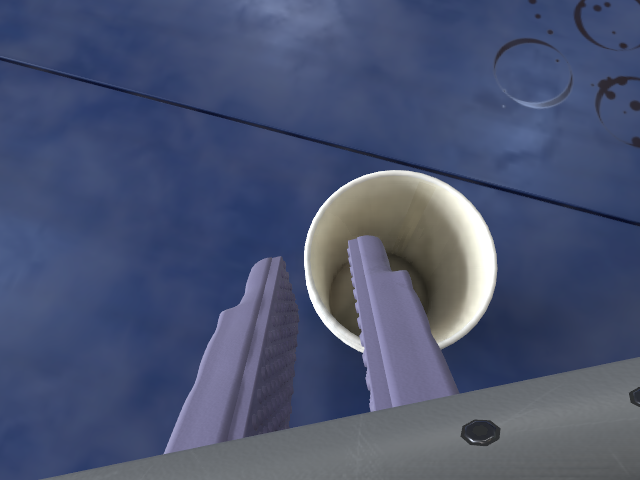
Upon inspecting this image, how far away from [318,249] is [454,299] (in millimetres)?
68

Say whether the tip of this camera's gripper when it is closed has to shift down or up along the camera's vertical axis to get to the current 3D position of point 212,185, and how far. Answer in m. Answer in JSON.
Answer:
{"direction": "up", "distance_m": 0.048}

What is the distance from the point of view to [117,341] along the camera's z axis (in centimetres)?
29.9

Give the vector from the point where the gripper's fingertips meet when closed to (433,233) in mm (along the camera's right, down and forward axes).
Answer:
(53, -17, 64)

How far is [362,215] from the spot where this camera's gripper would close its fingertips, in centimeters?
6.9

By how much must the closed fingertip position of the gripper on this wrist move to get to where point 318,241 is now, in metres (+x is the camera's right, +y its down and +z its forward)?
(-0.002, -0.013, 0.038)

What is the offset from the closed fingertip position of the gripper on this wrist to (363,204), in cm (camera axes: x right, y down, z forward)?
(1.9, -3.0, 5.2)

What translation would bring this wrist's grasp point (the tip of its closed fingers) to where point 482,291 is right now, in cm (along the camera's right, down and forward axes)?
(6.4, 0.7, 2.4)

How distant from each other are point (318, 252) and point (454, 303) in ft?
0.221

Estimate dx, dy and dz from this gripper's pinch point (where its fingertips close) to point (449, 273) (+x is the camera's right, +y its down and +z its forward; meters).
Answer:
(0.061, 0.002, 0.066)

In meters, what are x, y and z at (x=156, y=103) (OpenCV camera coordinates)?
(-0.109, -0.091, 0.349)

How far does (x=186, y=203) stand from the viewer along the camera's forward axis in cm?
32.6

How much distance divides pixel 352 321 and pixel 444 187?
0.096 m

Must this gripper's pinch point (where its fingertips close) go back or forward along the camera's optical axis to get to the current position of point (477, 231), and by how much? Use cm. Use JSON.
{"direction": "forward", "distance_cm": 3.1}

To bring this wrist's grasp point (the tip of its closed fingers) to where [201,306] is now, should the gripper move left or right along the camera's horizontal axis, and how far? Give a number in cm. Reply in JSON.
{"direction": "left", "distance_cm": 7.0}

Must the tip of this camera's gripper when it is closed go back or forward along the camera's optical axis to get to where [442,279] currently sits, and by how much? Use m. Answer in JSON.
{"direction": "forward", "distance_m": 0.076}

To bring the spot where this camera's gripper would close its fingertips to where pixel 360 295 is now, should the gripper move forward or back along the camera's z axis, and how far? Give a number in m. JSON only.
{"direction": "back", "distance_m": 0.049}

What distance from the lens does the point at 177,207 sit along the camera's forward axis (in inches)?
12.82

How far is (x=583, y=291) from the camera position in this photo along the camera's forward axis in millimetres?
309

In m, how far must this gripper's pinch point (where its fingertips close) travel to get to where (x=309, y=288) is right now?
0.020
